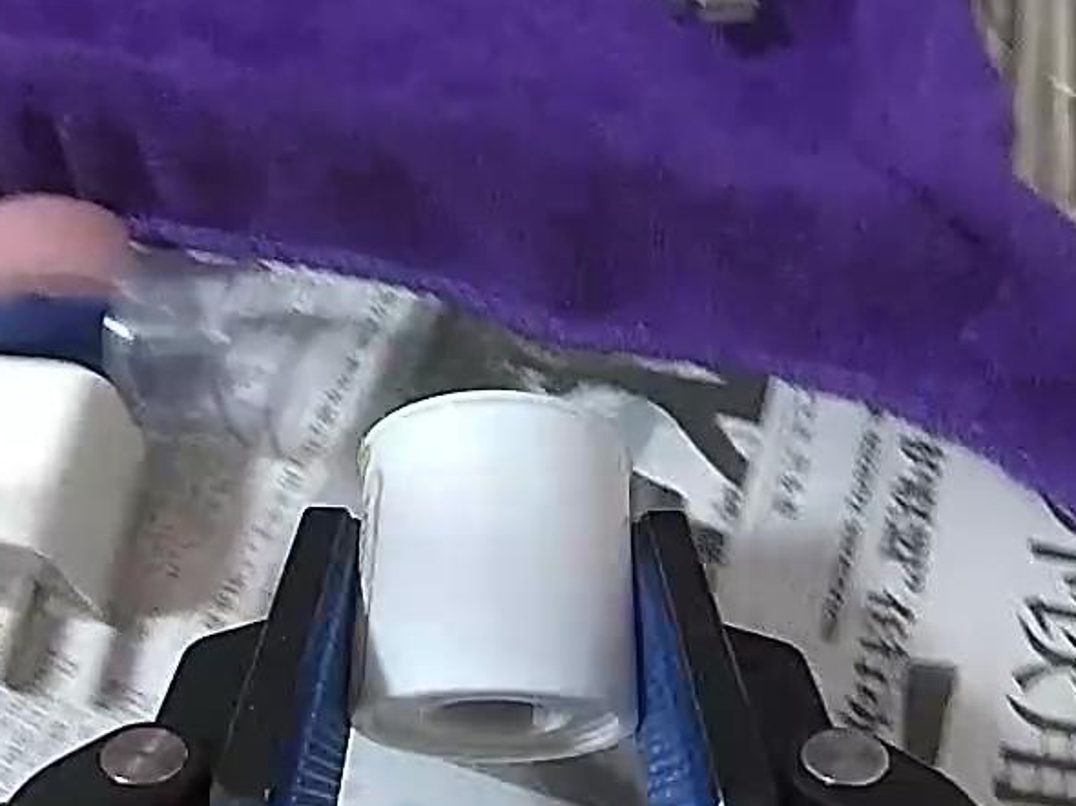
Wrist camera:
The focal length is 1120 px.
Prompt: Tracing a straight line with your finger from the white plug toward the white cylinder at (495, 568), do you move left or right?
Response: right

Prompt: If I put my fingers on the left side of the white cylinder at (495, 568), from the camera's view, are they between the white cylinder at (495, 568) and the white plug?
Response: yes

